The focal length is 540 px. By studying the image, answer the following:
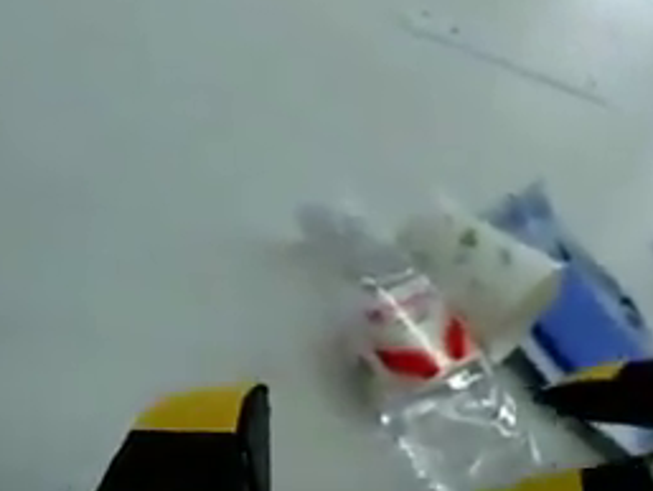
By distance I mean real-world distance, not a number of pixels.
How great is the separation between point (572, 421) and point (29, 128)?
37.6cm

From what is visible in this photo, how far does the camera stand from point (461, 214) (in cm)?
29.1

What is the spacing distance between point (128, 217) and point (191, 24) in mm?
181

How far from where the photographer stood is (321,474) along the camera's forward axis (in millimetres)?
245

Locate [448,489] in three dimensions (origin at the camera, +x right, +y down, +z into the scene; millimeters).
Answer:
(54, 128, 255)

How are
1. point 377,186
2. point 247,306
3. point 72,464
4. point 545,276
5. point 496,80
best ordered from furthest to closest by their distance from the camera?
point 496,80 → point 377,186 → point 247,306 → point 545,276 → point 72,464

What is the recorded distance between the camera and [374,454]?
258 millimetres

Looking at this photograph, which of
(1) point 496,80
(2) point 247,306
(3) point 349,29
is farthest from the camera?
(1) point 496,80

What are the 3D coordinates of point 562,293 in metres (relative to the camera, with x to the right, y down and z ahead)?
(0.160, 0.036, 0.345)

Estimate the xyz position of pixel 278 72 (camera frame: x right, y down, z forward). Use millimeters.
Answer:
(-40, -127, 392)

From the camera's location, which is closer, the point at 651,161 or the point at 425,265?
the point at 425,265

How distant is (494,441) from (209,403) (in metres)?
0.216

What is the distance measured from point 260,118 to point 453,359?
21.0 centimetres

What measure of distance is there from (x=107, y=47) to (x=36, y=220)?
0.481 feet

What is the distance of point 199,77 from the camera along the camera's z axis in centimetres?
36.2

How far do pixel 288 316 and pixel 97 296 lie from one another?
0.335ft

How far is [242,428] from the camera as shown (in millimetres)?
100

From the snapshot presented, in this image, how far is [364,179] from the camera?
0.361 m

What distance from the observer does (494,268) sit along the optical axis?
0.860 ft

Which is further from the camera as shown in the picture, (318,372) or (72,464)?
(318,372)

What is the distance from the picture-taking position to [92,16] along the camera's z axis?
35.5cm

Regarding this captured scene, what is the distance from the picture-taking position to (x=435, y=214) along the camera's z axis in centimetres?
29.2

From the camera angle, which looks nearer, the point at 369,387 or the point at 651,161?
the point at 369,387
